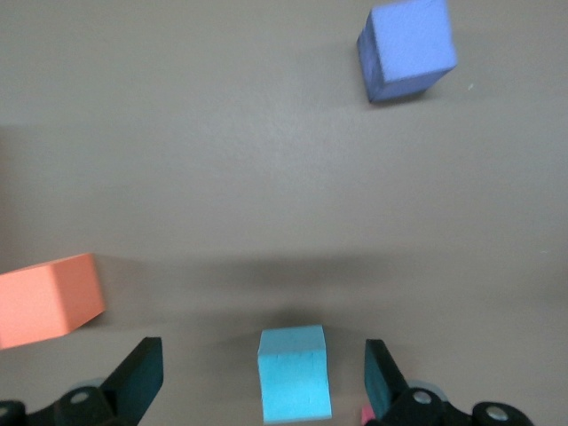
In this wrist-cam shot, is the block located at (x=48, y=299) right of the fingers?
No
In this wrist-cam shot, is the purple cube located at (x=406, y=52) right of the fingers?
Yes
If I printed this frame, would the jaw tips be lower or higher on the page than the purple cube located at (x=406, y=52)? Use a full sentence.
The jaw tips are lower in the frame.
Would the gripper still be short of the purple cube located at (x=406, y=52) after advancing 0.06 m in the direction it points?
Yes
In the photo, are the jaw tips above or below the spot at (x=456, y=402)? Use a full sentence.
In the photo, the jaw tips are above the spot at (x=456, y=402).
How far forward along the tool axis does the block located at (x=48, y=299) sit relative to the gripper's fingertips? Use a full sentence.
For the fingertips to be even with the block located at (x=48, y=299), the arm must advance 12 cm.
